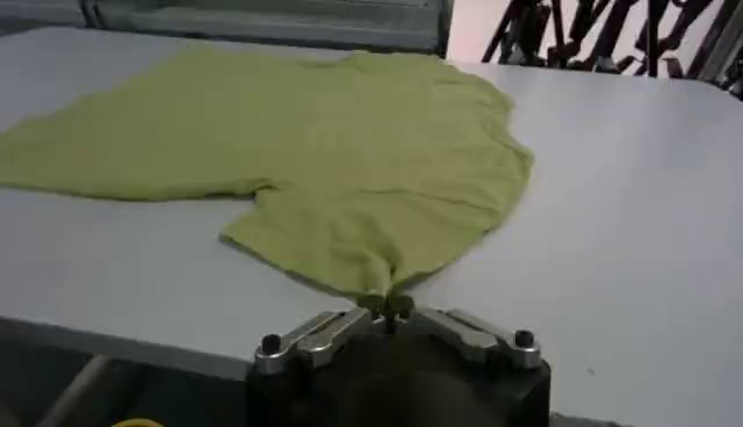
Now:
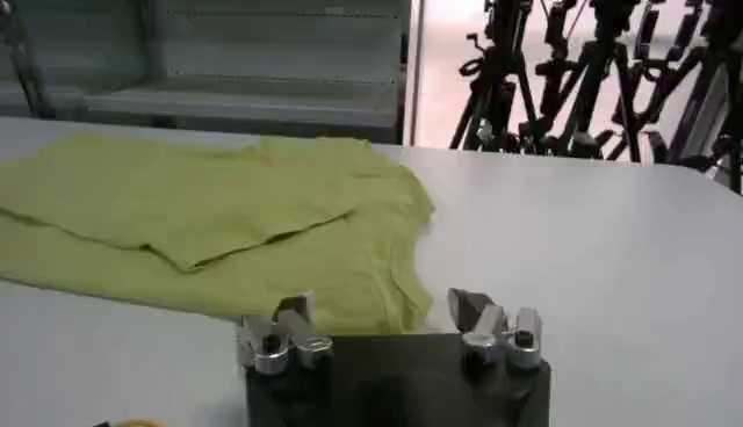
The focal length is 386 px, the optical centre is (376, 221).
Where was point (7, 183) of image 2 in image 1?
[171, 84]
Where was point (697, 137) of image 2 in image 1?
[714, 62]
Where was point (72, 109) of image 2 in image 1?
[124, 27]
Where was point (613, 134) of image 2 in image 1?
[634, 59]
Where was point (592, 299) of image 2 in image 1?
[633, 161]
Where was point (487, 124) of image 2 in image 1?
[517, 49]
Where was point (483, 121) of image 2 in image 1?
[514, 45]
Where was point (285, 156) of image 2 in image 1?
[375, 67]
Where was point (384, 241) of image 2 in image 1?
[483, 126]
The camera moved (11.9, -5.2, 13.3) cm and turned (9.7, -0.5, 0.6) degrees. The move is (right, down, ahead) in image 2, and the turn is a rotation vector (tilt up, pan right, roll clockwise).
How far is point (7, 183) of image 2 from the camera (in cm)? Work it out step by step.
In image 1: (171, 84)
Lens distortion: small
Without the rotation = (171, 84) rotated by (-9.7, 0.5, -0.6) degrees = (183, 156)
Shift in x = 183 - 7 = 176 px
Pixels from centre = 183 - 376 = -193 px
Depth = (focal length · move right - pixels from centre · move ahead) / shift = (386 · 11.9 - (-193) · 13.3) / 176 = (4593.4 - (-2566.9)) / 176 = 7160.3 / 176 = 40.7 cm
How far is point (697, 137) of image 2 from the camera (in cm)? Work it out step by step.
In image 1: (714, 62)
Lens distortion: small
Without the rotation = (714, 62) rotated by (-9.7, 0.5, -0.6) degrees = (700, 130)
Shift in y = 130 - 137 = -7 px, too small to triangulate
Depth by eye ≈ 101.5 cm
